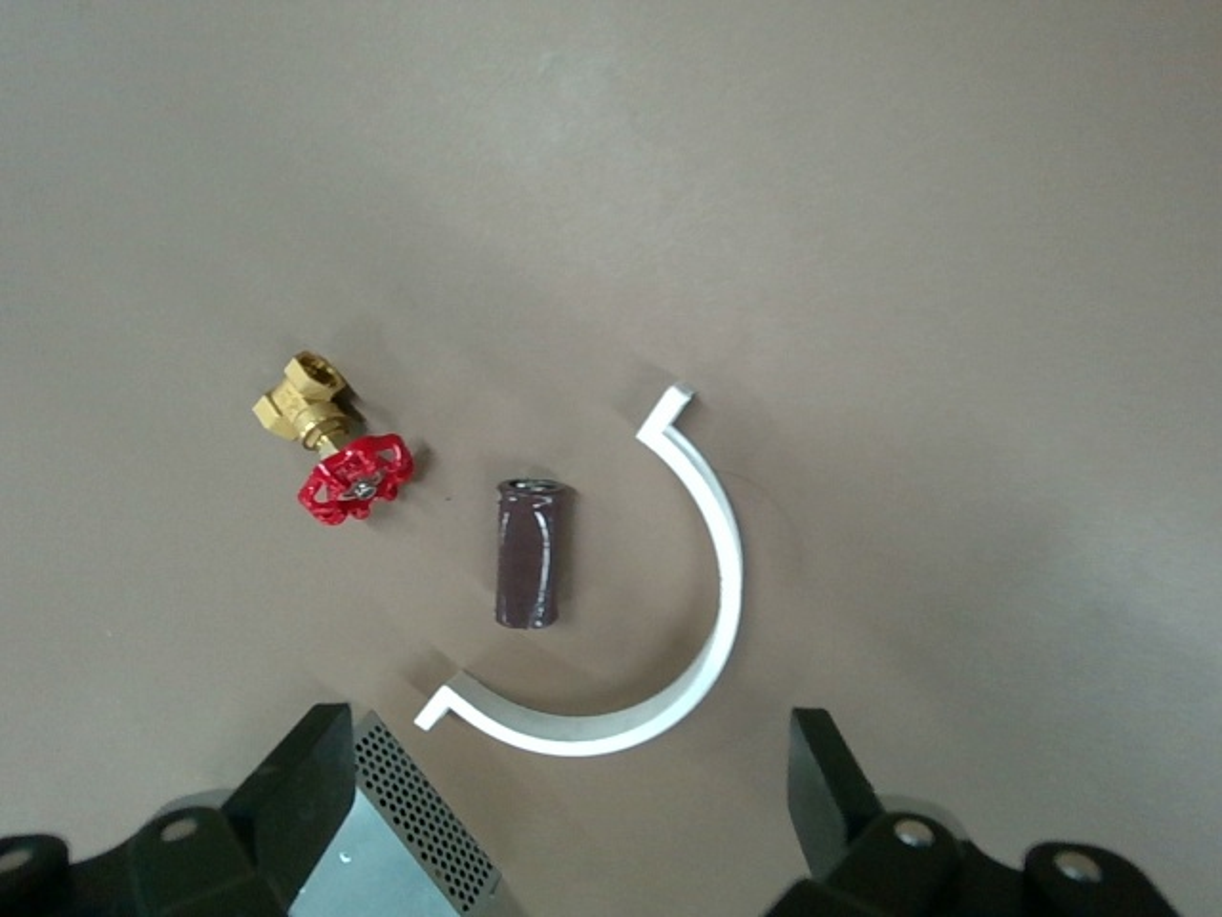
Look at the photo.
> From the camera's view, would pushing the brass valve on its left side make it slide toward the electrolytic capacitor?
yes
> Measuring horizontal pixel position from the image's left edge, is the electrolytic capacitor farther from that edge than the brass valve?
yes
